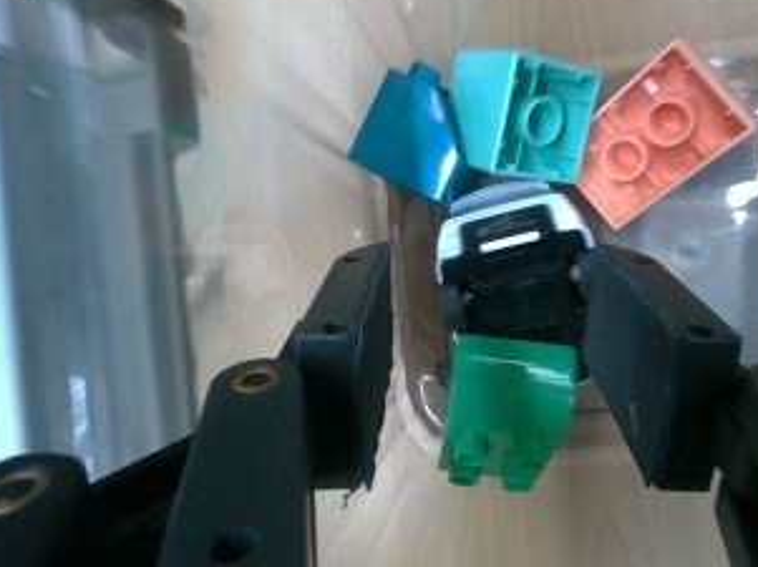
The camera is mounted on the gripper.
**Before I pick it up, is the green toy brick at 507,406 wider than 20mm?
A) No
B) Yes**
B

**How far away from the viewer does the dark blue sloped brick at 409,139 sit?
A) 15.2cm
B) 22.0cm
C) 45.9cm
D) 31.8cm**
A

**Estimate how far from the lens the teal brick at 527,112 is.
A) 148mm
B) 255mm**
A

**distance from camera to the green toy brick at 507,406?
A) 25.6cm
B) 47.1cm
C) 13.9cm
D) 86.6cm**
C

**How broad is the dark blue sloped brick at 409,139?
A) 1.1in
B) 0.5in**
A

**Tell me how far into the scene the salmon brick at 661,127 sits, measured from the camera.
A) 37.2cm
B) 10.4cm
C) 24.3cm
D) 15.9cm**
D

